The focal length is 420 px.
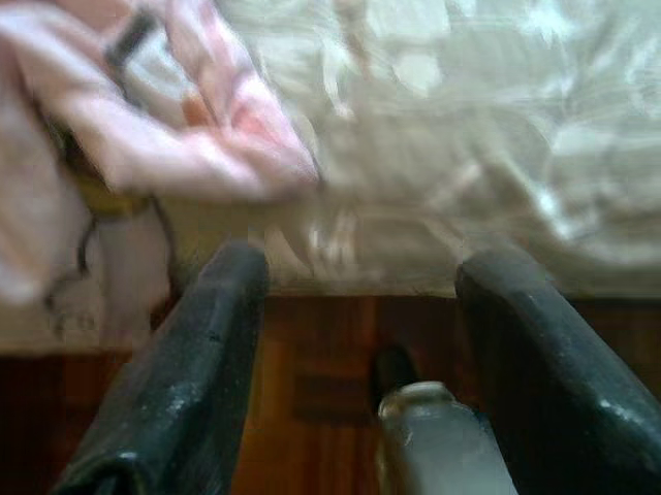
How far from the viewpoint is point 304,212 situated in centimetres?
25.6

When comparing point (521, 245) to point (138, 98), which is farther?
point (521, 245)

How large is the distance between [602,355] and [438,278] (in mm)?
228

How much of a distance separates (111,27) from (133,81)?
0.094 feet

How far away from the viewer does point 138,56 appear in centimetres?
20.2

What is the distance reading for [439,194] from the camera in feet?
0.83

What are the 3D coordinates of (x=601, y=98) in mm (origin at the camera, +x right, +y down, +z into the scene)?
(161, -89, 243)

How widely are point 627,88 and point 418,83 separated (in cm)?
12.4

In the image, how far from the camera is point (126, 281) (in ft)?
0.81

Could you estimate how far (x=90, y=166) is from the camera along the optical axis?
20.9 cm

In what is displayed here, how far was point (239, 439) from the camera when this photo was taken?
7.4 centimetres

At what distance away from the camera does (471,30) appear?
0.814ft

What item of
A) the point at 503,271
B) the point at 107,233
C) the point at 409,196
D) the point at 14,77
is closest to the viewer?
the point at 503,271

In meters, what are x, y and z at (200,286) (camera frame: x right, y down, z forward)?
(-0.024, 0.007, 0.076)

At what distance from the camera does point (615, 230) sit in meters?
0.25

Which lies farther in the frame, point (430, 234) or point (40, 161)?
point (430, 234)

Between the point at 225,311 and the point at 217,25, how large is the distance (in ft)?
0.68

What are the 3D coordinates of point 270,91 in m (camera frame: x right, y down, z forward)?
(-0.035, -0.089, 0.233)

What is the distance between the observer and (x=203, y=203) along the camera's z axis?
0.24 meters

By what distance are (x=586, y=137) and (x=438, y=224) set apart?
10.1cm

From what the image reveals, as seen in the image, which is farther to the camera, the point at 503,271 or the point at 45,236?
the point at 45,236

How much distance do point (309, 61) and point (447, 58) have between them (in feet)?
0.27

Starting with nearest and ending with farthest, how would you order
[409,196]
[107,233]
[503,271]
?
1. [503,271]
2. [107,233]
3. [409,196]
